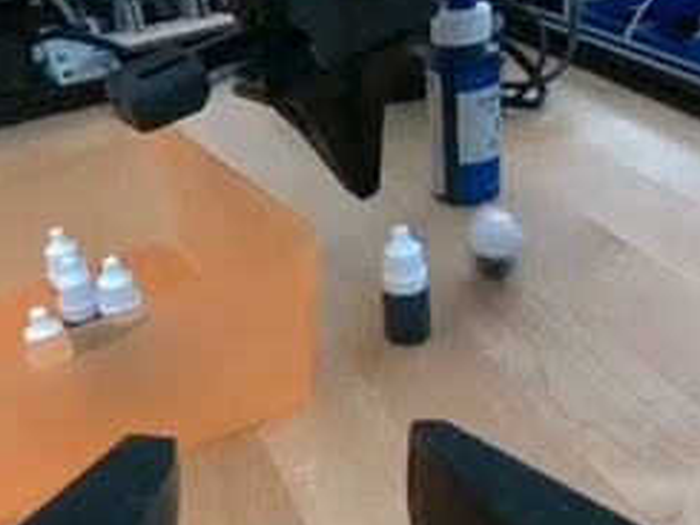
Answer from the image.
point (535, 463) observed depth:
312 mm
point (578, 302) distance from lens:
395 mm
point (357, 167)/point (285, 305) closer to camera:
Point (285, 305)
